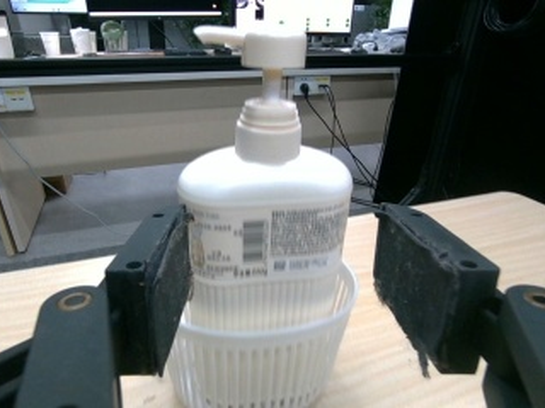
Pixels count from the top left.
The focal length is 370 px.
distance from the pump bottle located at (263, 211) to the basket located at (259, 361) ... 9.3 centimetres
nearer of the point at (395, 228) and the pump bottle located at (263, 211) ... the point at (395, 228)
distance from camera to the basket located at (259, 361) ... 21.9 centimetres
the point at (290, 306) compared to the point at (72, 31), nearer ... the point at (290, 306)
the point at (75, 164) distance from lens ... 142.0 centimetres
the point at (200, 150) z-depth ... 158.4 centimetres
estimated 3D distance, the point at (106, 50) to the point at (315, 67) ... 105.6 centimetres
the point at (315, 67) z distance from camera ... 111.9 centimetres
